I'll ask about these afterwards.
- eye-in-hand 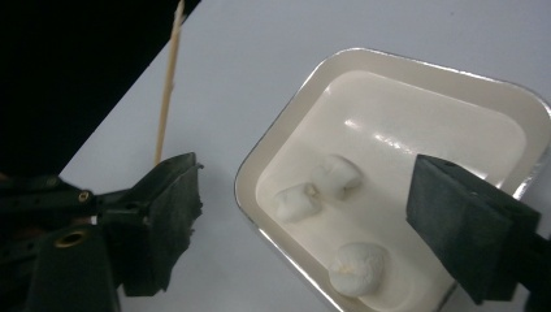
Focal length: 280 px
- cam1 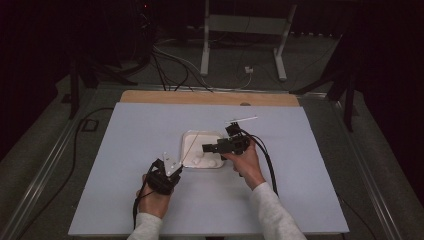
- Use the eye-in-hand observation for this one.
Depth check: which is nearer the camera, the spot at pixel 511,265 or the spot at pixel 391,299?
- the spot at pixel 511,265
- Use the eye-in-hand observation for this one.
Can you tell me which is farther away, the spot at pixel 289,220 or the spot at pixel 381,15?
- the spot at pixel 381,15
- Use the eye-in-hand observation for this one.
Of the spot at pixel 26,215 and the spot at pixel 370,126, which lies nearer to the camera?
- the spot at pixel 26,215
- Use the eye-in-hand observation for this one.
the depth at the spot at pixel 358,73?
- 22.0 centimeters
